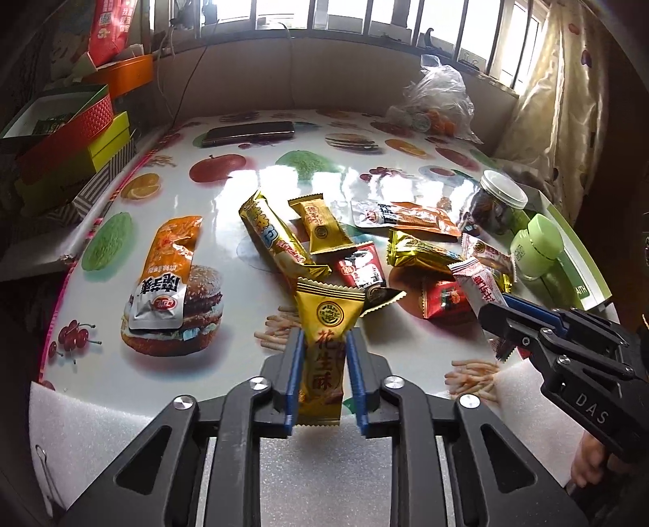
Is the phone seen at [250, 132] or the fruit-print tablecloth seen at [227, 121] the nearer one? Tell me briefly.
Answer:
The phone, by the look of it.
Could you work out the distance between the phone seen at [250, 132] and the gold peanut-candy packet seen at [326, 320]? Round it. Tell me briefly.
Answer:
roughly 15 inches
What's the distance to the plastic bag seen at [440, 101] from the camera position? Round it. Tell me briefly.
Answer:
Looks like 17 inches.
What depth would a depth sensor at the camera report for the gold peanut-candy packet seen at [326, 320]? Round it. Tell me briefly.
Answer:
That's 5 inches.
Estimate, in the real 3D scene, the distance from point [305, 85] to the fruit-print tablecloth seen at [227, 121]. Round it. Tell me briefly.
Answer:
Straight line: 9 inches.
From this vantage point, how far off is point [342, 440]? Round it. Tell me briefly.
Answer:
It's about 5 inches away.
How far is point [125, 323] from the plastic bag seen at [440, 101]? Round it. Tell me briefly.
Answer:
approx 26 inches
How far does the camera sit from point [305, 85]? Round it. Tell me briefly.
Answer:
19 inches or so.
